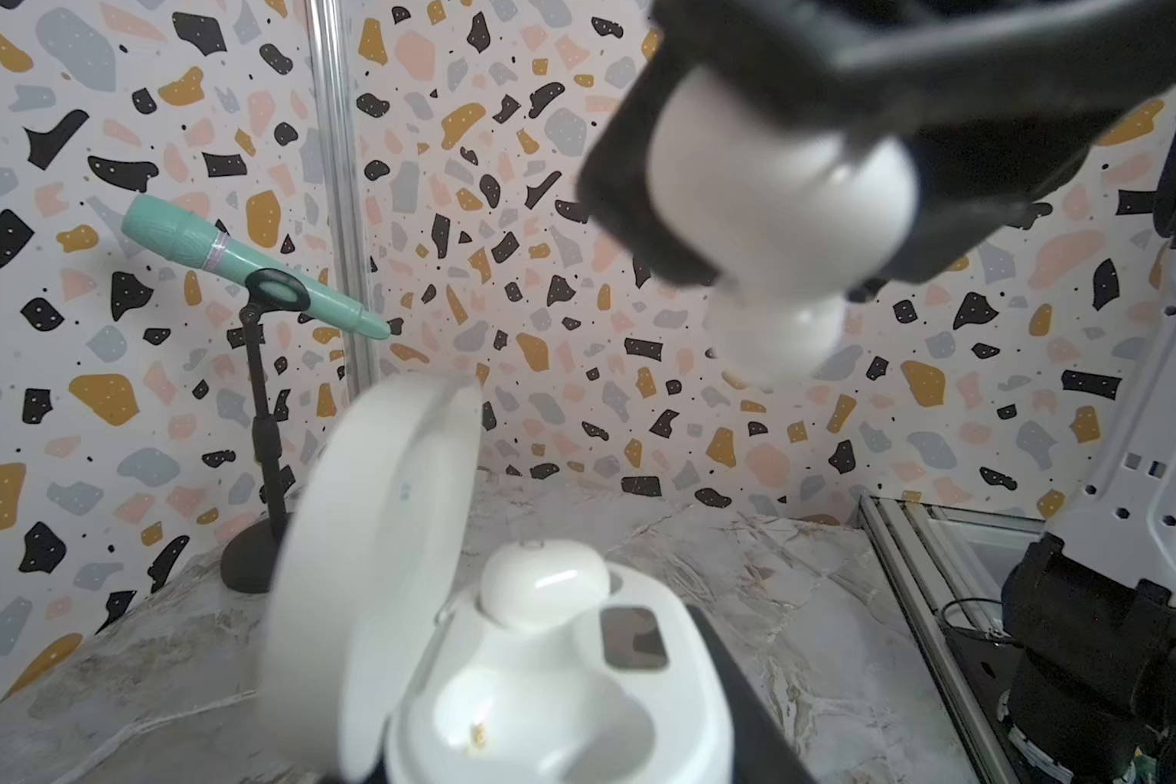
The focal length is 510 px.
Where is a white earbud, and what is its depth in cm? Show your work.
Location: (542, 581)
Endpoints: (480, 589), (610, 583)
Span in pixels = √((610 − 480)² + (589 − 583)²) = 130 px
Real span ≈ 2.1 cm
Depth = focal length × real span ÷ span in pixels = 510 × 2.1 ÷ 130 = 8.2 cm
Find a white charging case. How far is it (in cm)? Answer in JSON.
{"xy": [568, 712], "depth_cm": 6.4}
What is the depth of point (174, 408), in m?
0.54
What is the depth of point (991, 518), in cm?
63.8
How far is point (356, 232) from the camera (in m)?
0.76
